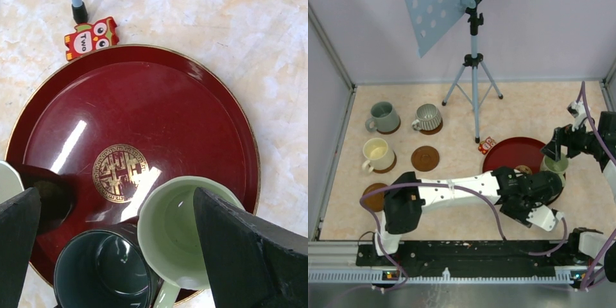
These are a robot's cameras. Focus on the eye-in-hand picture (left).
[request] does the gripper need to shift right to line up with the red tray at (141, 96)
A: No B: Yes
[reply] B: Yes
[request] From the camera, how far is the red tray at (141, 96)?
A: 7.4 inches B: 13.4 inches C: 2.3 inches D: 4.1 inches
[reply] B: 13.4 inches
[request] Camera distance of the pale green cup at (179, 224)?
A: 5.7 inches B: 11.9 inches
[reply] B: 11.9 inches
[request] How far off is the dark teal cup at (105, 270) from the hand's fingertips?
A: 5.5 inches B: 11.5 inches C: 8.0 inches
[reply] C: 8.0 inches
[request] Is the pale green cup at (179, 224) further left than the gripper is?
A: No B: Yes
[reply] A: No
